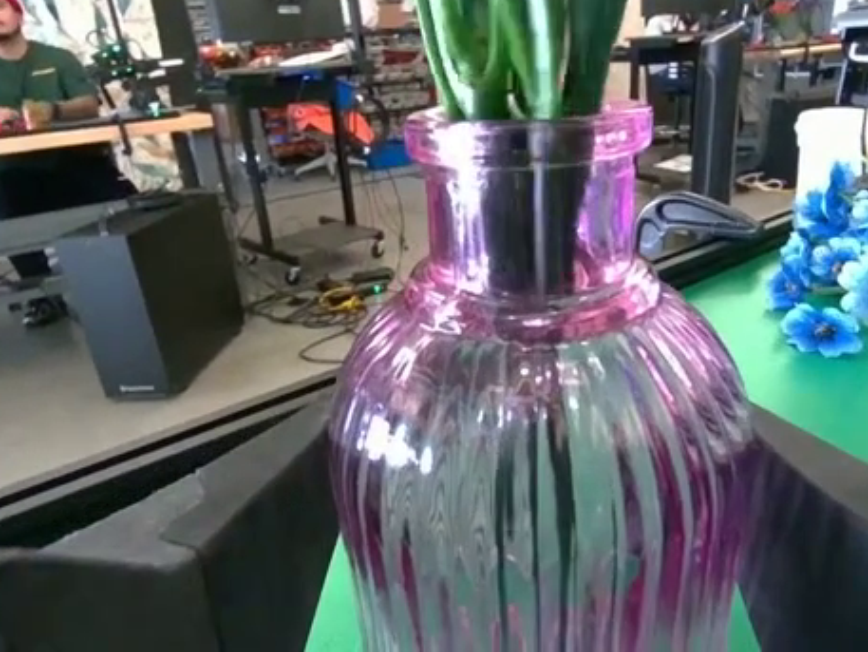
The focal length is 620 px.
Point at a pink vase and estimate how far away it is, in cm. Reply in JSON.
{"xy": [544, 434], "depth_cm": 7.1}
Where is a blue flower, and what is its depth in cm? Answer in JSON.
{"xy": [823, 329], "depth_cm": 27.8}
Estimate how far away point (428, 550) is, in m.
0.076
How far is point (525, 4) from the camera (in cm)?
6.5
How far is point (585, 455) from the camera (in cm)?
7.1
